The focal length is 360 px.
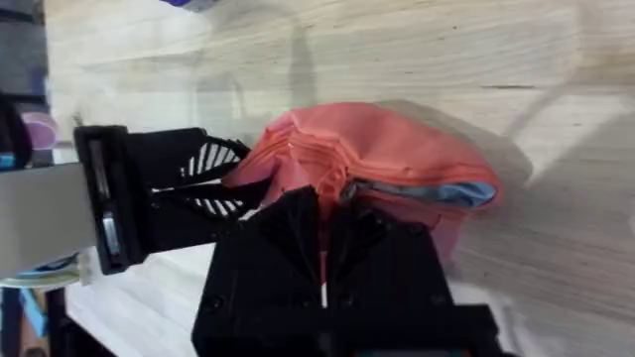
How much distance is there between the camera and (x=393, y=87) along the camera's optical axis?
11.11 inches

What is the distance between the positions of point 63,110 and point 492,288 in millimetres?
770

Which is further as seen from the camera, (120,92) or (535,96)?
(120,92)

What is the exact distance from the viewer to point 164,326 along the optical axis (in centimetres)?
53.1

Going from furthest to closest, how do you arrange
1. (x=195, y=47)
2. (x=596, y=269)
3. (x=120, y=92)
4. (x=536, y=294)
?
(x=120, y=92) → (x=195, y=47) → (x=536, y=294) → (x=596, y=269)

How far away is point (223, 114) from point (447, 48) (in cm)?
25.2

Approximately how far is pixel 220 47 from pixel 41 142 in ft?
1.326

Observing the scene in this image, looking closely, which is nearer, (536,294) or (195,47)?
(536,294)

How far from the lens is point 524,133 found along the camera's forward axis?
0.759 ft

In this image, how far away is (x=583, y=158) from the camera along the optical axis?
0.214 meters

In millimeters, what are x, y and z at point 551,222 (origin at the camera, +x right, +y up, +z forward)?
(143, -31, 227)

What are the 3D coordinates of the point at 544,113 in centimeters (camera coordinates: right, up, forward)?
(13.7, 3.7, 22.4)

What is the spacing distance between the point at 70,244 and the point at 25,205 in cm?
3.3

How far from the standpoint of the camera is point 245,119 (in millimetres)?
387

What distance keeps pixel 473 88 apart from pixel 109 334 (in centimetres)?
71.8

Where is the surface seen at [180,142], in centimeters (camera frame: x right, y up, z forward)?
(-9.9, 2.2, 25.4)

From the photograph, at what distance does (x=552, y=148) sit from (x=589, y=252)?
0.216 ft

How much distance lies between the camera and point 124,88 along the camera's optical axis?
1.767 ft

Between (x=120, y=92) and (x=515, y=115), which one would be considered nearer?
(x=515, y=115)

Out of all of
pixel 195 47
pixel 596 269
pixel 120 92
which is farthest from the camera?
pixel 120 92

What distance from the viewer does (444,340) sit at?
96 millimetres

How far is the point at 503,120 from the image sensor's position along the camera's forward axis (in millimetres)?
238

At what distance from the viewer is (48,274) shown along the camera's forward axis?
591 mm
